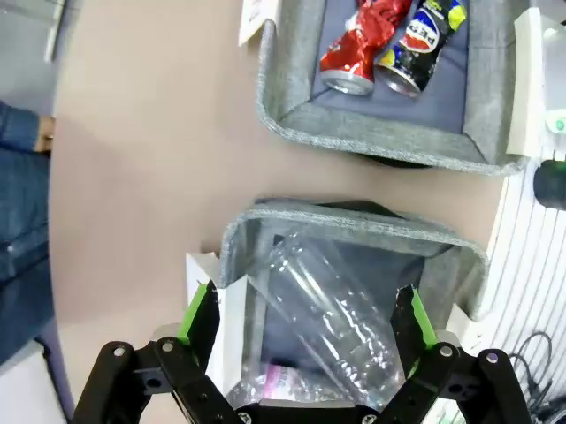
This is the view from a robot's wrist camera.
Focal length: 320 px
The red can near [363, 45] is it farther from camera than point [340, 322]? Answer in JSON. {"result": false}
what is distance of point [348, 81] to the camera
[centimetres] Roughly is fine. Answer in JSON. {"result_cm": 27}
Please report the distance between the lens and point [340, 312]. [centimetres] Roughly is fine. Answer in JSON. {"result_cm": 34}
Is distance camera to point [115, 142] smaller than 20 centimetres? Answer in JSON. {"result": false}
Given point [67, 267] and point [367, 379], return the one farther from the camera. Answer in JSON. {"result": "point [67, 267]"}
